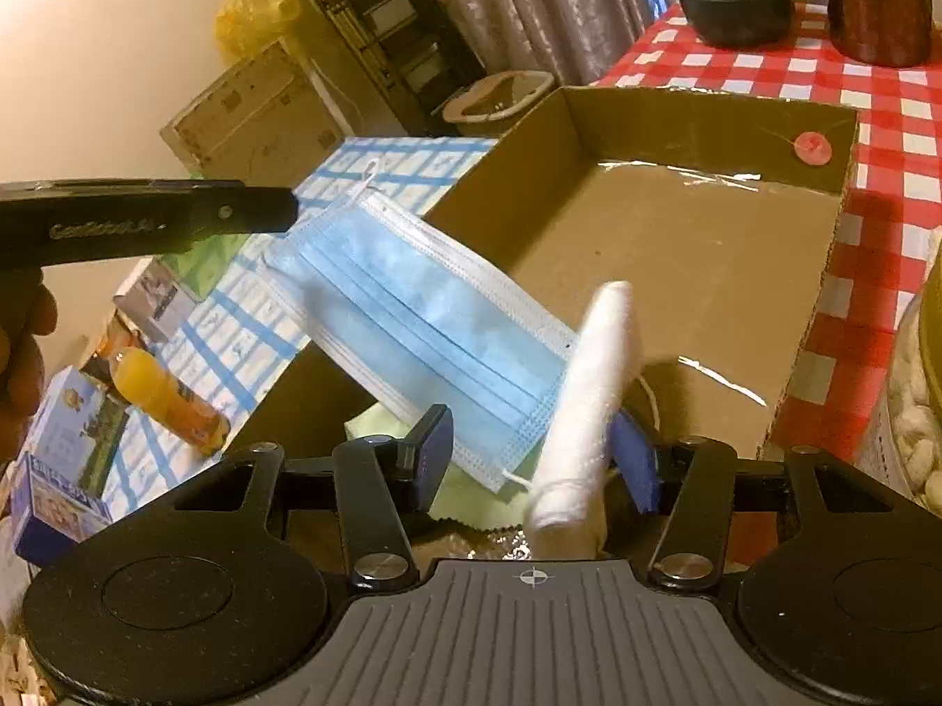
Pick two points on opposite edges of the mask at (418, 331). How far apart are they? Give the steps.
Real size ≈ 8.4 cm
Edges: (370, 392), (479, 256)
Apparent size = √((479 - 370)² + (392 - 256)²) = 174 px
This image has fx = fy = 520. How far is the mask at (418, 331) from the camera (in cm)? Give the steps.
Depth = focal length · real size / apparent size = 520 · 8.4 / 174 = 25.1 cm
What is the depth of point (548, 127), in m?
0.336
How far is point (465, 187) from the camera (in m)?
0.296
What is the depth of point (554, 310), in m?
0.285
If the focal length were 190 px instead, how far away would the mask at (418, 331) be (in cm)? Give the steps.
Depth = focal length · real size / apparent size = 190 · 8.4 / 174 = 9.2 cm
